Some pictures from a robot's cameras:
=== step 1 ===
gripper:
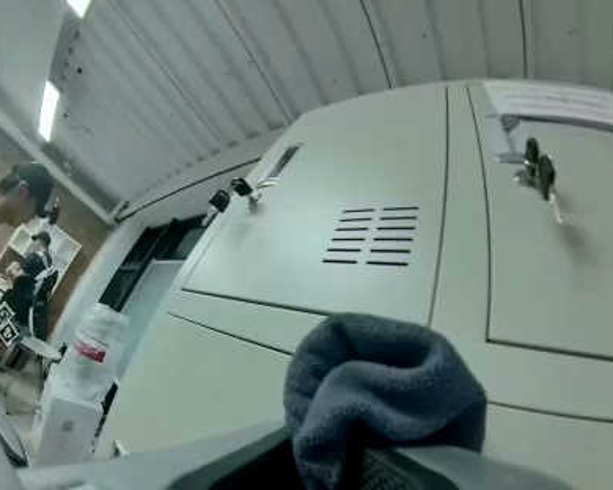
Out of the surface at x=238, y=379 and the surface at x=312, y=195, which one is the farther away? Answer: The surface at x=312, y=195.
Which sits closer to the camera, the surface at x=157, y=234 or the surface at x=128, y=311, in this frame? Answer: The surface at x=128, y=311.
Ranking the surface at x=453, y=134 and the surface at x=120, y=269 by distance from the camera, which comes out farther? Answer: The surface at x=120, y=269.
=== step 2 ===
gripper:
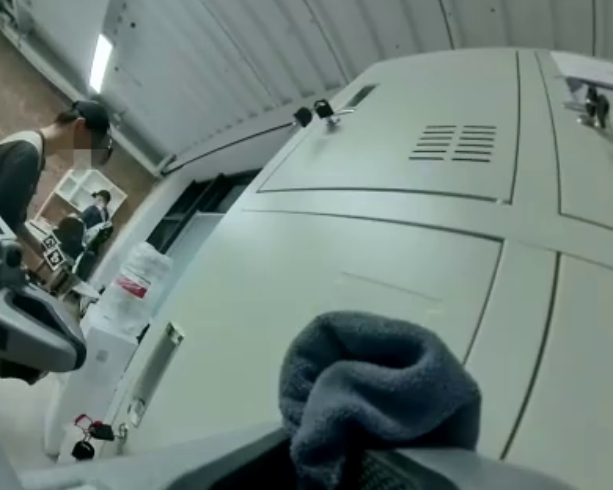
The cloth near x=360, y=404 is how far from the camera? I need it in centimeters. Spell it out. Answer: Six centimetres.
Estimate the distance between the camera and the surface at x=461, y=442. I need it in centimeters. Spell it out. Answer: Six centimetres.
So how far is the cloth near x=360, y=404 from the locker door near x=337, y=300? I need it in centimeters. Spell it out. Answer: Eight centimetres.
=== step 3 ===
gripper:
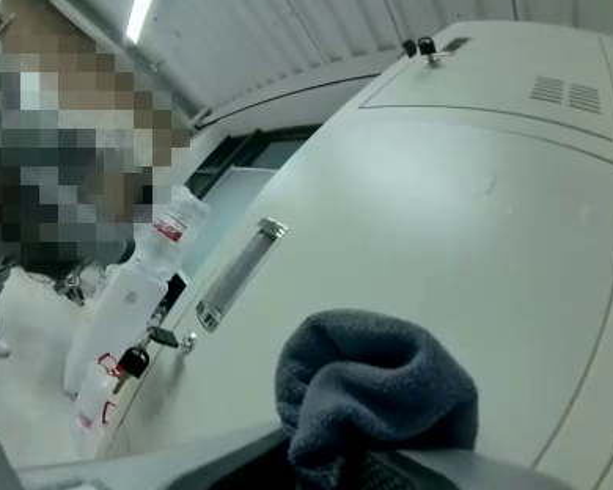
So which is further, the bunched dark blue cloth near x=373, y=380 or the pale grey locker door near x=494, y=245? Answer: The pale grey locker door.
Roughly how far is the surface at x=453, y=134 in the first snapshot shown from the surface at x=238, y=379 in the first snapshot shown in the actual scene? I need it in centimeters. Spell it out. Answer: Thirty-one centimetres.
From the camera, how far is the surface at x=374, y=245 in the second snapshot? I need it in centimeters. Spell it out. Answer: Fifteen centimetres.
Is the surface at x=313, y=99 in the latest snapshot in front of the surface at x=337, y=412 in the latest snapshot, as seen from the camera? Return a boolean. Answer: False
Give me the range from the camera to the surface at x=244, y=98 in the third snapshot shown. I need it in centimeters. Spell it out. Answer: Two hundred ninety-nine centimetres.
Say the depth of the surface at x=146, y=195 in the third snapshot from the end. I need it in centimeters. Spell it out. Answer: Three hundred thirteen centimetres.
